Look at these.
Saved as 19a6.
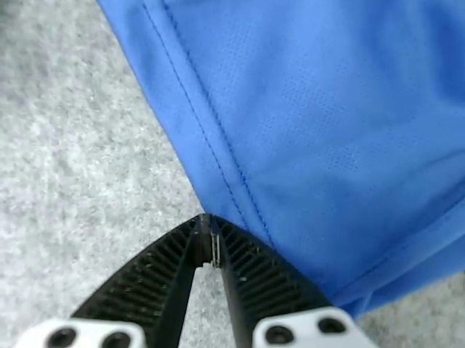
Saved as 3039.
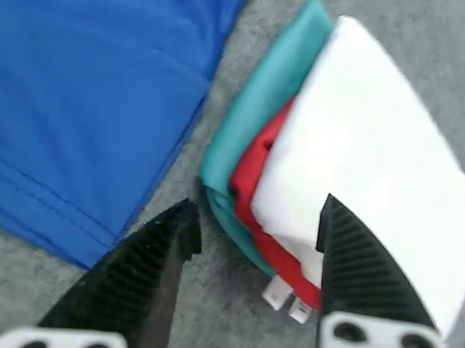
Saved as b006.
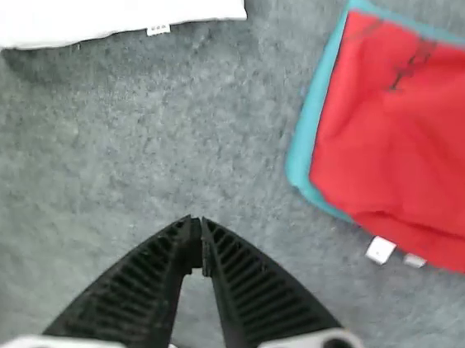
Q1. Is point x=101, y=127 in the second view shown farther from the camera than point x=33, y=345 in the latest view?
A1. Yes.

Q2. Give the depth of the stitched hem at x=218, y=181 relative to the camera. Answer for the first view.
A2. 117 mm.

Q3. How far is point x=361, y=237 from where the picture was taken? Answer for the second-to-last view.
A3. 107 mm.

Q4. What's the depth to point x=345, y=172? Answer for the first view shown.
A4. 116 mm.

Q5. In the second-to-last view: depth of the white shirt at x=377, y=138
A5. 213 mm.

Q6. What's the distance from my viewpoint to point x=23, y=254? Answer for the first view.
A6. 135 mm.

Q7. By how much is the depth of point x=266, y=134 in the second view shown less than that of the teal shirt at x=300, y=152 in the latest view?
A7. 59 mm.

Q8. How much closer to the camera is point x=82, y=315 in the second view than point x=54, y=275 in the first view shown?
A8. 52 mm.

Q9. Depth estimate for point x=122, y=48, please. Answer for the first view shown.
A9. 113 mm.

